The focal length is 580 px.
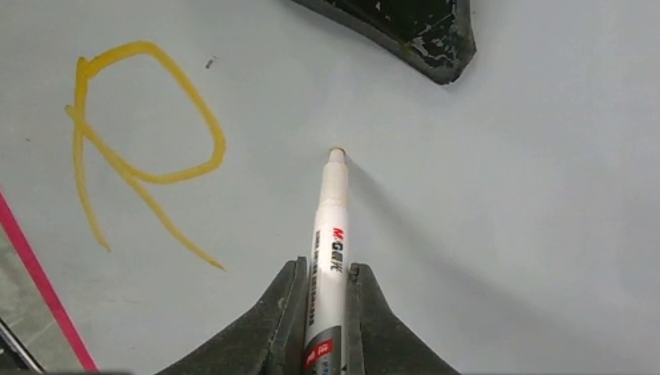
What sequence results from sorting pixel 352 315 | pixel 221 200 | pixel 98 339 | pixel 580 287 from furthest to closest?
pixel 98 339 → pixel 580 287 → pixel 221 200 → pixel 352 315

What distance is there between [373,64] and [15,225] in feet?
0.463

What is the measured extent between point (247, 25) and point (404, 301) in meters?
0.123

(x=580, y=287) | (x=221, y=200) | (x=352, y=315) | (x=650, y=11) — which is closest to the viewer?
(x=352, y=315)

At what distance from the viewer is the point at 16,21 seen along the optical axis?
16.2 cm

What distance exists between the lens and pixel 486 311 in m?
0.229

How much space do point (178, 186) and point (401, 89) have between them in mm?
81

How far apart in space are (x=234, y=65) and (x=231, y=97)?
0.034 ft

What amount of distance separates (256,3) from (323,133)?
0.045 meters

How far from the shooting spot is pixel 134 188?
19.7 cm

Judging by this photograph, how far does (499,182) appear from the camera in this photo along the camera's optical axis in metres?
0.190

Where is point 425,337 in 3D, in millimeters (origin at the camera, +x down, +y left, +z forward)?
(63, -40, 240)

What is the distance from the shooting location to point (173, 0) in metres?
0.156

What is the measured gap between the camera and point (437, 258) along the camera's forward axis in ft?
0.696

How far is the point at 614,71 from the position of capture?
0.537 feet

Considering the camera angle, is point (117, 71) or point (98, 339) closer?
point (117, 71)

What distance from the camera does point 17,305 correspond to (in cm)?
38.9

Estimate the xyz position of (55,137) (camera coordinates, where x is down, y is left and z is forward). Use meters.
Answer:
(-0.016, 0.087, 0.185)

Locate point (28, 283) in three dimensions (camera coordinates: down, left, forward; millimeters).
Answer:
(65, 203, 393)

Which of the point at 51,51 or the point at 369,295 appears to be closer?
the point at 369,295

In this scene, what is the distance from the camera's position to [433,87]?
0.169 meters
